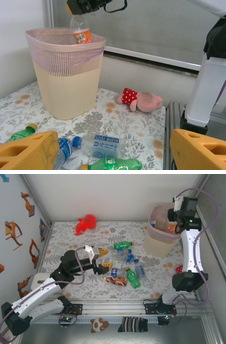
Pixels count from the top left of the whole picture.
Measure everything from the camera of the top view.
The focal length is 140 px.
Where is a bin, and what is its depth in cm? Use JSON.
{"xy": [67, 89], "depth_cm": 47.2}
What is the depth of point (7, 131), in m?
0.468
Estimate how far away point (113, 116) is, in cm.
59.9
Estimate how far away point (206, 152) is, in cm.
6.1
